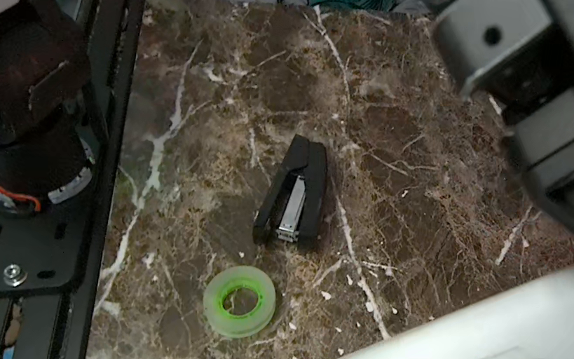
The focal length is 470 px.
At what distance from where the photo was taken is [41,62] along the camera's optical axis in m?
0.350

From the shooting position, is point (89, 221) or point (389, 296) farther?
point (89, 221)

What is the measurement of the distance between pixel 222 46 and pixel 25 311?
1.019 feet

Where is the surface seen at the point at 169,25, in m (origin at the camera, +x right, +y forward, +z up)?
(-0.118, 0.593, 0.157)

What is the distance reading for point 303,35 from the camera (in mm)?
592

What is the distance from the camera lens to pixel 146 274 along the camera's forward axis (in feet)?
1.322

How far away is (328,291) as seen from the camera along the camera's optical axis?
38.7 cm

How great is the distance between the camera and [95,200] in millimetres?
446

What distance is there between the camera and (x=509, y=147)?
0.090m

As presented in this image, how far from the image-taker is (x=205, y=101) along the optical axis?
1.709 ft

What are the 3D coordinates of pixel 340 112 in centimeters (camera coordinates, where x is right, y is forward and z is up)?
(6.1, 51.3, 6.6)

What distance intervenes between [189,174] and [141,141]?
0.056 metres

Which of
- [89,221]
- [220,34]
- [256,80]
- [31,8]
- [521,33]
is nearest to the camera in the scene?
[521,33]

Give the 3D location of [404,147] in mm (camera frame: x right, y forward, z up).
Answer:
(124, 485, 31)

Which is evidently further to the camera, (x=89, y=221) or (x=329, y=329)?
(x=89, y=221)

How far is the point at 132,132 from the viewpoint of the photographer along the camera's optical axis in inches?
19.43

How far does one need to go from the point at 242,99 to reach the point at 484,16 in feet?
1.502

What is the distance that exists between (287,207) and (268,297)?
0.074m

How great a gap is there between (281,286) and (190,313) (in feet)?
0.220

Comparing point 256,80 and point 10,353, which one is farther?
point 256,80

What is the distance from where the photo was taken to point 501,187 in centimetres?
45.0

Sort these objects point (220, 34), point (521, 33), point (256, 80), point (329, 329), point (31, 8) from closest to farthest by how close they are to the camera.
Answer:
point (521, 33) < point (31, 8) < point (329, 329) < point (256, 80) < point (220, 34)
